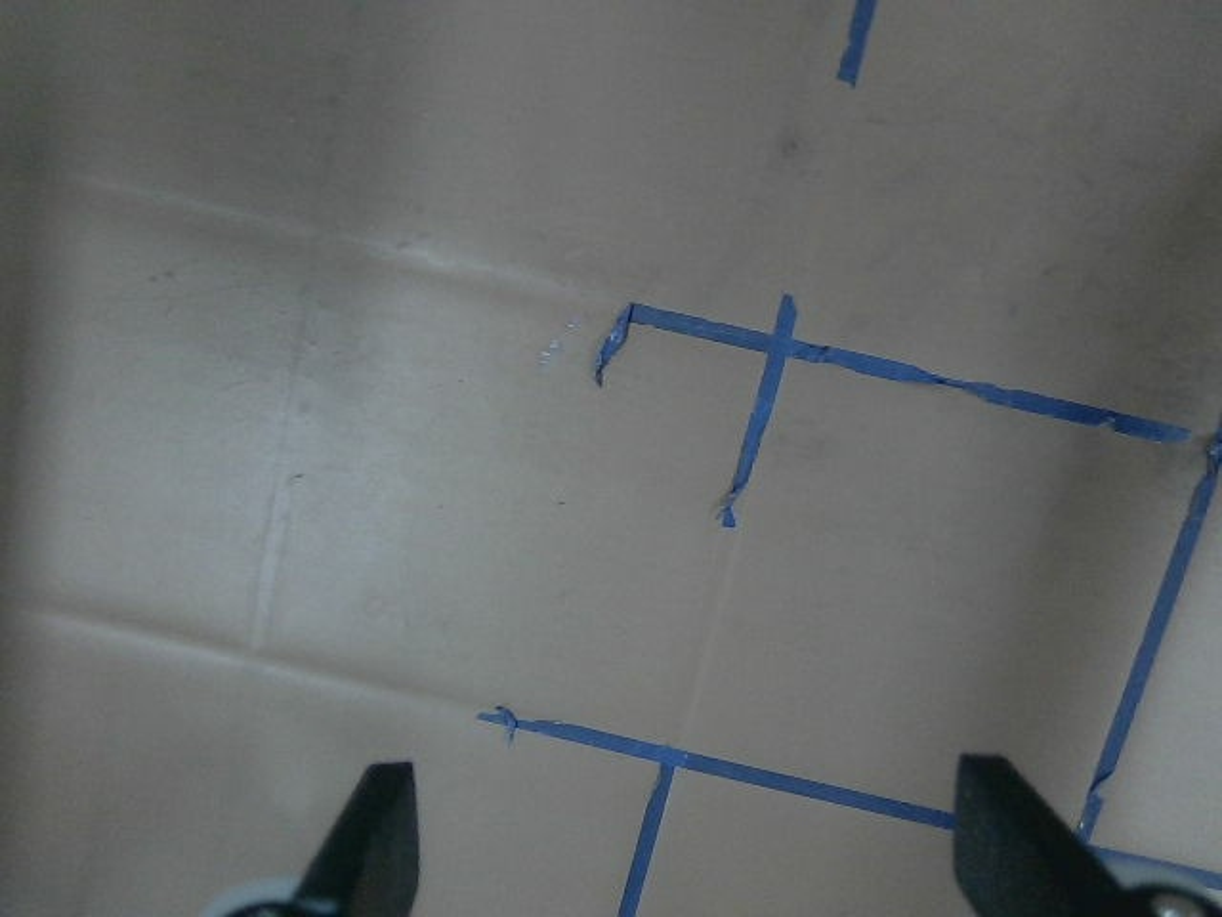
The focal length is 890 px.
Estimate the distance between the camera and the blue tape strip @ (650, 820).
523 millimeters
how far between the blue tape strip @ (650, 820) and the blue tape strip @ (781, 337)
290 millimeters
